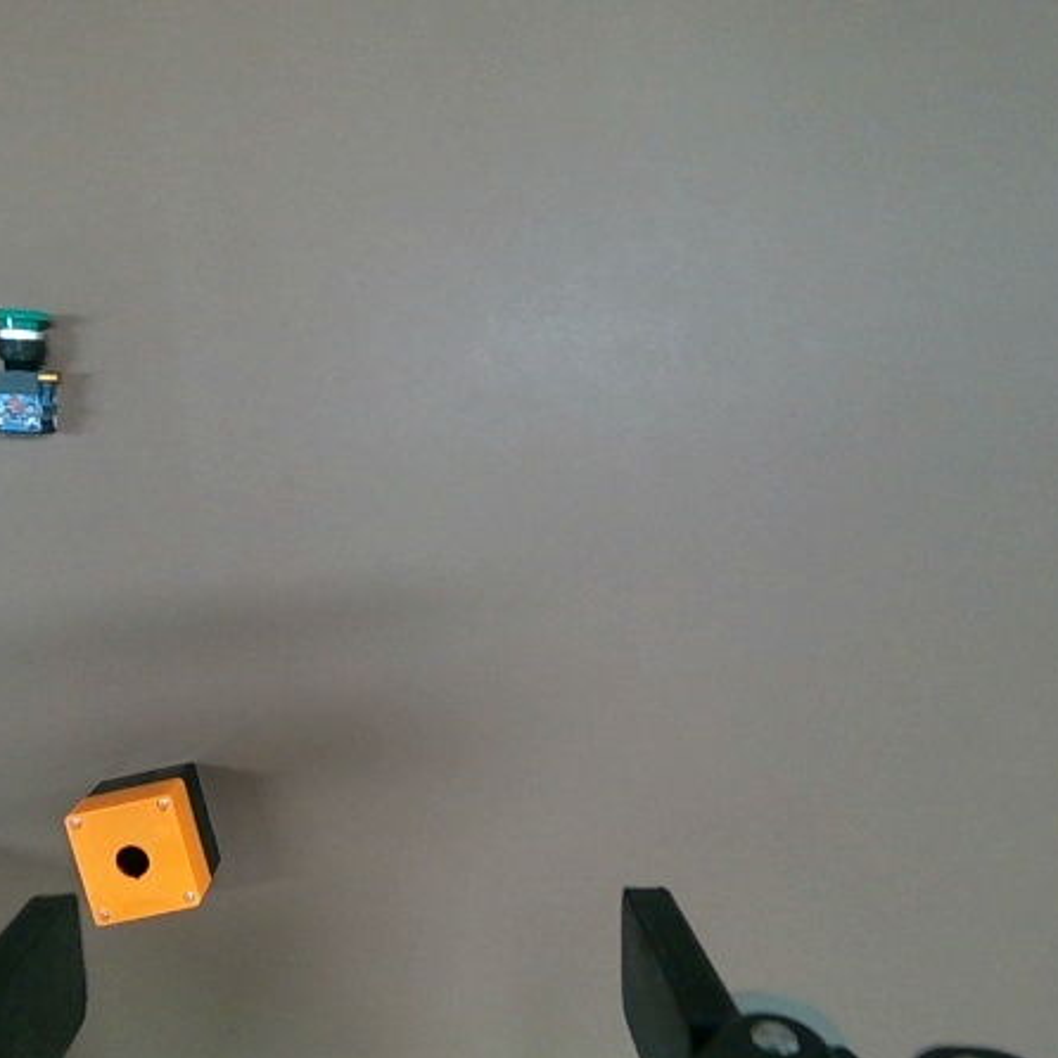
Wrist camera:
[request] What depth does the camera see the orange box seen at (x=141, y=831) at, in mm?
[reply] 586 millimetres.
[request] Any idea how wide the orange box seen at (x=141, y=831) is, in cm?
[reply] 8.7 centimetres.
